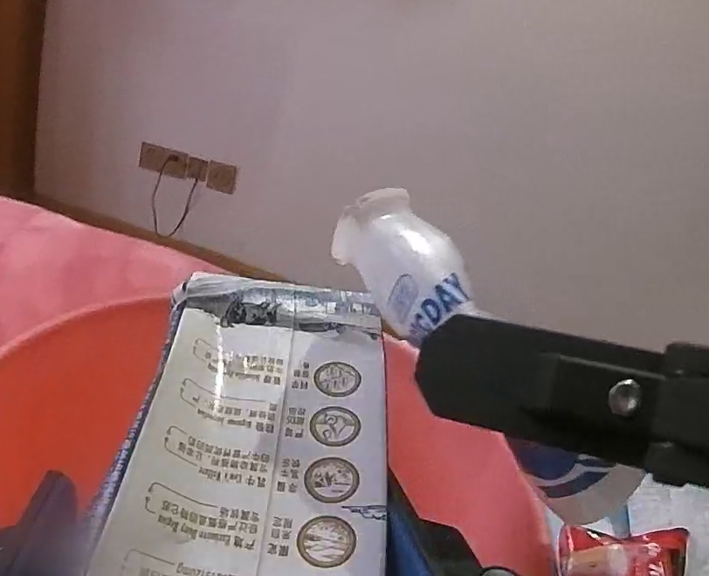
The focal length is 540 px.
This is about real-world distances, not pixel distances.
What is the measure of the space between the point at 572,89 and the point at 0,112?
1.744m

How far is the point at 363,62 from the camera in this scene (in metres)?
1.374

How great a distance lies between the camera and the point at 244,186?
1593 mm

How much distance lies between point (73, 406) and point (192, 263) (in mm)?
536

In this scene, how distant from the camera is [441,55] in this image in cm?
132.0

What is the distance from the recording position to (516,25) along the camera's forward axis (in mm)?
1243

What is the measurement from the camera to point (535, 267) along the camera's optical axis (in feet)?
4.891

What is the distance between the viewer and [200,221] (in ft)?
5.491

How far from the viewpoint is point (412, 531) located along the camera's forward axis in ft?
0.308

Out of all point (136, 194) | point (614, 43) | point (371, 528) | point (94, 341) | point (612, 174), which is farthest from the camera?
point (136, 194)

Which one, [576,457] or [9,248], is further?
[9,248]

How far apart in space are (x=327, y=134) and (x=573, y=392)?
1.476 metres

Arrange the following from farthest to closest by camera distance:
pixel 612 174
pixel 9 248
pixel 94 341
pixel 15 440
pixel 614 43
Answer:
pixel 612 174 > pixel 614 43 > pixel 9 248 > pixel 94 341 > pixel 15 440

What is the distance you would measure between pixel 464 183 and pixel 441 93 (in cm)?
25.3

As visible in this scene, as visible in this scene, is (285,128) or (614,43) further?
(285,128)

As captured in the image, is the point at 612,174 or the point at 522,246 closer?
the point at 612,174

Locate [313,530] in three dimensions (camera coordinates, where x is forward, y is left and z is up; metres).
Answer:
(0.093, 0.006, -0.045)

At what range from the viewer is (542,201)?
1414 millimetres

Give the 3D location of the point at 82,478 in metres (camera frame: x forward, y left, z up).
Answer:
(0.205, 0.119, -0.085)

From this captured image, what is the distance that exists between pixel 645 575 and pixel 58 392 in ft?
1.187

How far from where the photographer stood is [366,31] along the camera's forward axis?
1334 mm

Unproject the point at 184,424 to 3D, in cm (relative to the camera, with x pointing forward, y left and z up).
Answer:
(10.2, 3.4, -2.8)

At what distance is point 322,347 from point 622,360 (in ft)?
0.233
